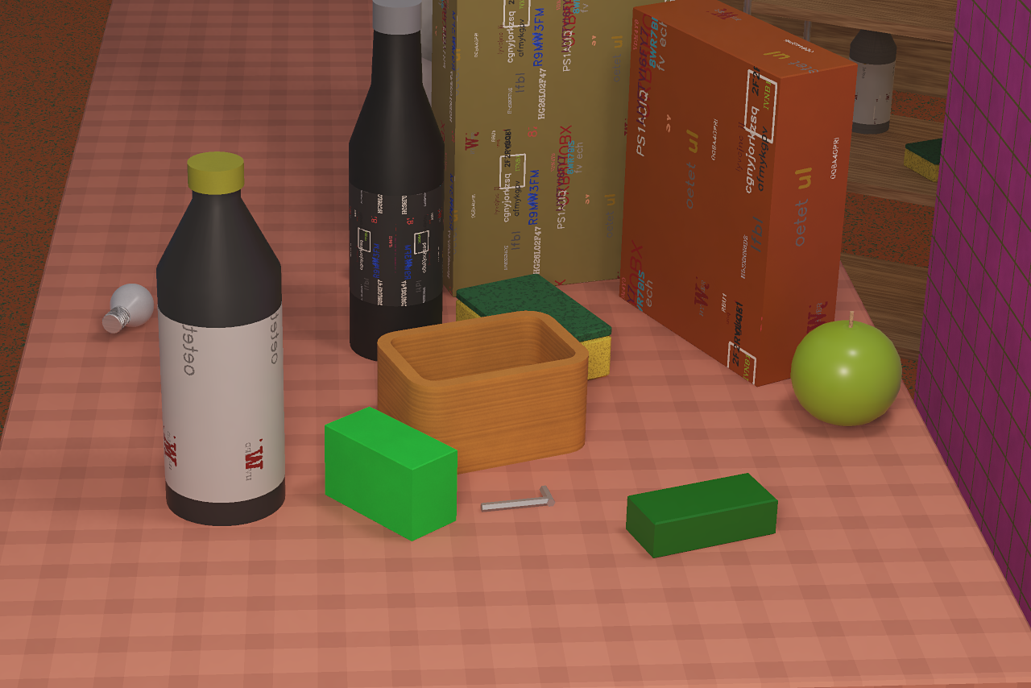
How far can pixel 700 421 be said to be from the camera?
4.716 ft

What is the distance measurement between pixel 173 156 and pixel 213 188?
0.597m

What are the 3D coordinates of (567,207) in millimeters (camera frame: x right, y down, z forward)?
(35, -93, 1595)

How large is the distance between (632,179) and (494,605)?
41.4cm

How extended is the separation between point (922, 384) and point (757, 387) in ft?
3.970

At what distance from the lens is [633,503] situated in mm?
1298

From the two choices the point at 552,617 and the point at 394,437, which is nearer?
the point at 552,617

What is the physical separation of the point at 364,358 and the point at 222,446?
0.234m

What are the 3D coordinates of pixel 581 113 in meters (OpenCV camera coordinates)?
(0.044, -0.154, 1.568)

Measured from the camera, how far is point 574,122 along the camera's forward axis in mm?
1569

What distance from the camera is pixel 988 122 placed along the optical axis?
2.379 m

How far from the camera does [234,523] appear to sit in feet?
4.288

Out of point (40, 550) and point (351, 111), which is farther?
point (351, 111)

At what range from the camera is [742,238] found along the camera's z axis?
1462 millimetres

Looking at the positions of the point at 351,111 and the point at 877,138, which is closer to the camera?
the point at 351,111

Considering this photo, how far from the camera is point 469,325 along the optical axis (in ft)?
4.646

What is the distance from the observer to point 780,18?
4.351m
